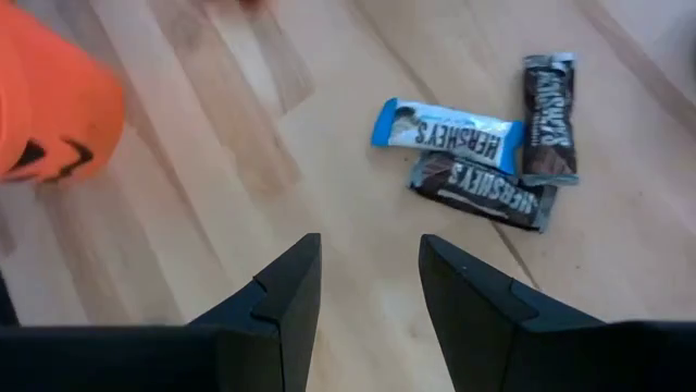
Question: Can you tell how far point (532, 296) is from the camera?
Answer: Around 6.8 cm.

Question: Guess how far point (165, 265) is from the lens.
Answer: Roughly 26.9 cm.

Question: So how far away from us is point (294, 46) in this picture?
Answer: Somewhere near 26.4 cm.

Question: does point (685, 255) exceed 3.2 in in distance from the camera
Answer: yes

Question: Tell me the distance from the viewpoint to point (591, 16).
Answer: Point (591, 16) sits about 21.9 cm away.

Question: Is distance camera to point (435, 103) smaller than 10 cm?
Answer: no

